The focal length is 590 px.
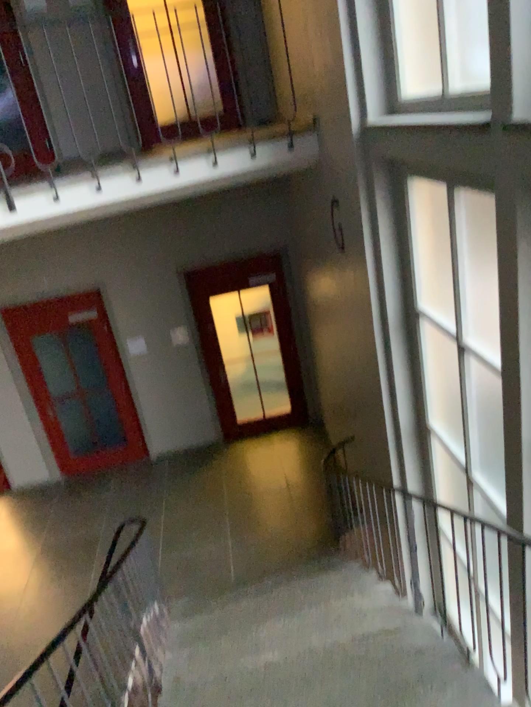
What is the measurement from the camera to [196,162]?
14.1ft

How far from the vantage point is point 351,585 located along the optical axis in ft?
13.7

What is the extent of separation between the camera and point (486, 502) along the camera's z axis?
124 inches

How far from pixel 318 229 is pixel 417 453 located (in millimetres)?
1963

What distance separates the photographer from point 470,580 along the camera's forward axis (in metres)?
3.06

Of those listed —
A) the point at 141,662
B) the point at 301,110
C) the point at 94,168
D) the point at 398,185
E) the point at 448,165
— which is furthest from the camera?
the point at 301,110

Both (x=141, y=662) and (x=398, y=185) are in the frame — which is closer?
(x=141, y=662)

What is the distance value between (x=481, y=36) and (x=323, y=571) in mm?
3731

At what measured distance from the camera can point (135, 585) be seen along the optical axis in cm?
387

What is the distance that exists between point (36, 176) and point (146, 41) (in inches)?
45.4

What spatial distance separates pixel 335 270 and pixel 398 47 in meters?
1.70

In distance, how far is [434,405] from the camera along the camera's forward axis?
13.3ft

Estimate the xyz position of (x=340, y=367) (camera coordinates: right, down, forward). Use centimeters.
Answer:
(64, 18, 499)

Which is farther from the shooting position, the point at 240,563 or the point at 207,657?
the point at 240,563

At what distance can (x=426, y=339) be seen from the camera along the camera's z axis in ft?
12.9

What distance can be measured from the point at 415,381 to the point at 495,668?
1.81m

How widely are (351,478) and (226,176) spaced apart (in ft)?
8.35

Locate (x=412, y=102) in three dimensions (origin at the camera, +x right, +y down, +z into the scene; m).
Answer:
(0.77, -1.27, 3.06)

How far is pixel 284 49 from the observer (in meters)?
4.05

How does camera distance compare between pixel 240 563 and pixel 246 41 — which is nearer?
pixel 246 41

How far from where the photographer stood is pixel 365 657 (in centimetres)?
312

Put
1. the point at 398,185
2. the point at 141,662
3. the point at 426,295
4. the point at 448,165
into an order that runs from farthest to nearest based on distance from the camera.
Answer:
the point at 426,295
the point at 398,185
the point at 141,662
the point at 448,165

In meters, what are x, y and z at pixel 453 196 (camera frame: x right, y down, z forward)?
(0.91, -0.72, 2.82)
